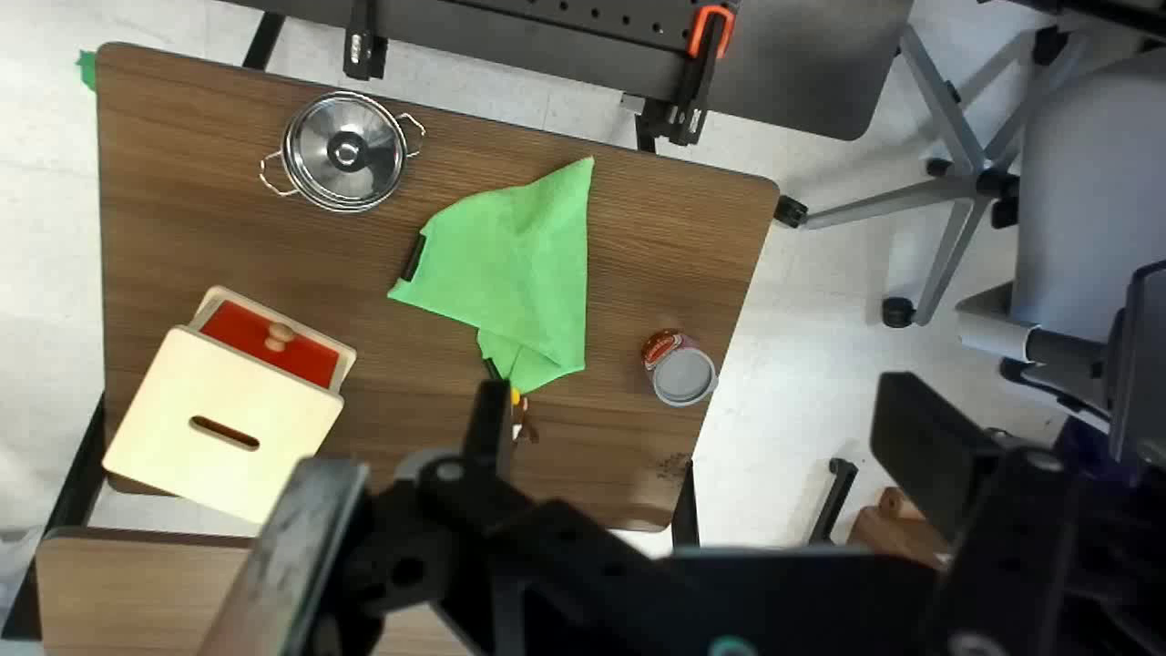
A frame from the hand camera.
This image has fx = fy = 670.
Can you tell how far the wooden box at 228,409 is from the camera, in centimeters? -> roughly 56.2 cm
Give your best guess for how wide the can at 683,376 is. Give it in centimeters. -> roughly 6.7 cm
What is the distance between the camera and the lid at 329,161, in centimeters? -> roughly 56.0 cm
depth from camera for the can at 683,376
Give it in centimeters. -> roughly 68.7 cm
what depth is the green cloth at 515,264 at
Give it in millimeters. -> roughly 623 mm
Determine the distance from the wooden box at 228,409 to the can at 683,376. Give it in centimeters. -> roughly 42.1 cm
